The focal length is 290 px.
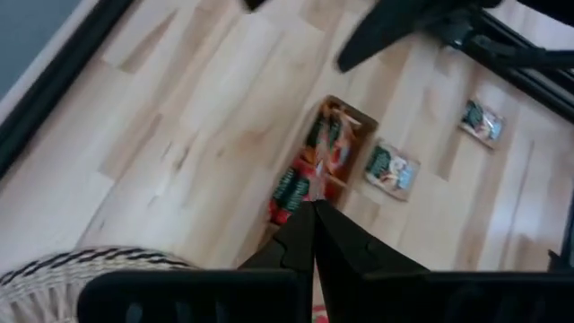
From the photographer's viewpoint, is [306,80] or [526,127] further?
[526,127]

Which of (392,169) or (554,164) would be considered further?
(554,164)

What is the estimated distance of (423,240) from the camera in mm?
404

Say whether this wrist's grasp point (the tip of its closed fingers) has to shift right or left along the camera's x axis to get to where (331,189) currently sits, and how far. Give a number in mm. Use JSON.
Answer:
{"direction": "right", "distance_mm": 40}

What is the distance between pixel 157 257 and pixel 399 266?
1.031 ft

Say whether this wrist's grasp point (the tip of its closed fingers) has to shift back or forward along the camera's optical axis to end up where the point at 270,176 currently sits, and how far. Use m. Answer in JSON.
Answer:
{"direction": "forward", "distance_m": 0.255}

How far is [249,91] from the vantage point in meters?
0.374

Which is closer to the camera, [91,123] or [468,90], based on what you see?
[91,123]

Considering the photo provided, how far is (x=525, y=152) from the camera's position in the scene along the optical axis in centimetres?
47.7

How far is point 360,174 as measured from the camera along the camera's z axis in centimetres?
39.5

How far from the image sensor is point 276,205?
0.970ft

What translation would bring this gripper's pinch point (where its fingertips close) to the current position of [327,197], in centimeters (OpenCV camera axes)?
(3.6, 2.0, 23.4)

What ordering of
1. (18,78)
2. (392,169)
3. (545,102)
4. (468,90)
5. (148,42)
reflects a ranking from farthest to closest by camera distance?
(545,102) > (468,90) > (392,169) > (148,42) > (18,78)

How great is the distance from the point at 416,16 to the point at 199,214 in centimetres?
29.4

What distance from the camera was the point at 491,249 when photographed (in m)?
0.431

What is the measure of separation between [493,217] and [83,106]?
1.887ft

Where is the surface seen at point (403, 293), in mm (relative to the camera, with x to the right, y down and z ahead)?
(17, 19, 42)

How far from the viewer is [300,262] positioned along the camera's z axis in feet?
0.202

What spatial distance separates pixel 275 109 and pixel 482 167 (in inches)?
13.19

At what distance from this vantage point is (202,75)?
14.22 inches

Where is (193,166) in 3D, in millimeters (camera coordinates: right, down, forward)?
(-112, 3, 343)

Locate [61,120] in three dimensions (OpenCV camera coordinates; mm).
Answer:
(-248, -48, 314)

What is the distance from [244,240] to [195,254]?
0.056m

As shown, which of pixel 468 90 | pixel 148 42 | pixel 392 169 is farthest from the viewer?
pixel 468 90

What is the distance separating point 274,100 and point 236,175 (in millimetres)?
111

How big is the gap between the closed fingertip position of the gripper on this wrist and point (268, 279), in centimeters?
7.6

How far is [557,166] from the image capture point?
49.1 cm
